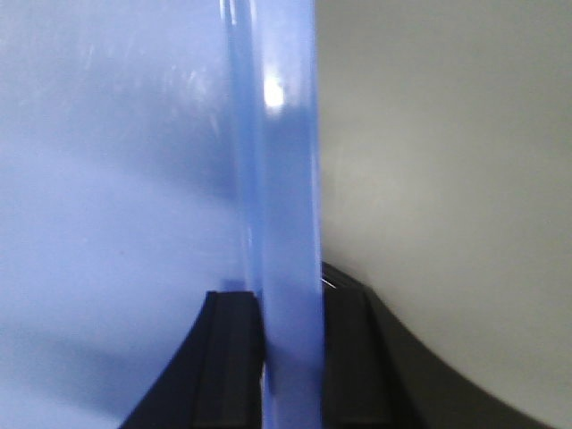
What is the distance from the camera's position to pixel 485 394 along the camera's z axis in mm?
71

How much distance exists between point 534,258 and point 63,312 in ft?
3.29

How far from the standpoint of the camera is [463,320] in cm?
94.2

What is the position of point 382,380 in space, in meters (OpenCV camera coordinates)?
(0.020, 0.036, 0.090)

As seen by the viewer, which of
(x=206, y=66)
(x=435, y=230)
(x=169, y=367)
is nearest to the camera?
(x=169, y=367)

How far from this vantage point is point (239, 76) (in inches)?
5.43

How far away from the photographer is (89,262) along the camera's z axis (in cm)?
14.4

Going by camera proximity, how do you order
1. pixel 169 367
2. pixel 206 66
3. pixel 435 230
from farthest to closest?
1. pixel 435 230
2. pixel 206 66
3. pixel 169 367

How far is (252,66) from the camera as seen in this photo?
0.393 ft

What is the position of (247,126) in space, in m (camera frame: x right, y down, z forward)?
(-0.012, -0.024, 0.145)

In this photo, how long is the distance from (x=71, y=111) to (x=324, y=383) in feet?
0.35

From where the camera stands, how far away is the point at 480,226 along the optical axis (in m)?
0.93

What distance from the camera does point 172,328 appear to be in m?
0.15

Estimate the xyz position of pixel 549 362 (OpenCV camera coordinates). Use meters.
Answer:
(0.583, 0.358, 0.979)

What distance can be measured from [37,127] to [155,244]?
0.05m

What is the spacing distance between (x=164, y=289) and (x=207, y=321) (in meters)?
0.05

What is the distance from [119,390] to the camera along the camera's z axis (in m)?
0.16

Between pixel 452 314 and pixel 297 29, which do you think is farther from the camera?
pixel 452 314

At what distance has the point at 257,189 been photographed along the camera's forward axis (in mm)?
126

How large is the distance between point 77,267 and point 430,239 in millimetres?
873

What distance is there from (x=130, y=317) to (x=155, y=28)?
92 millimetres

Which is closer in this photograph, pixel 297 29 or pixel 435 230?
pixel 297 29

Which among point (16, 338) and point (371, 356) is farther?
point (16, 338)
